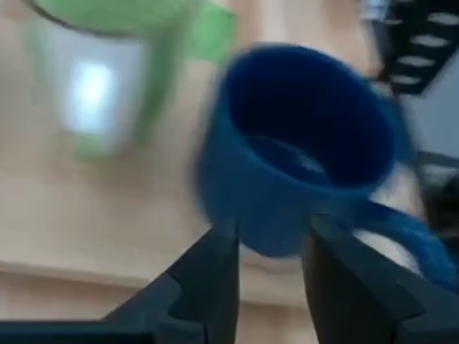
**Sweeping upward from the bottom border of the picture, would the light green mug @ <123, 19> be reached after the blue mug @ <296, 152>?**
yes

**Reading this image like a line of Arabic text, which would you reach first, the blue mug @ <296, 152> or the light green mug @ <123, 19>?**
the blue mug

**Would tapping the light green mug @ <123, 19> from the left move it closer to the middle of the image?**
yes

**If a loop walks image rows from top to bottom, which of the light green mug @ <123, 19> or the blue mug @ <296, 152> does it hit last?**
the blue mug

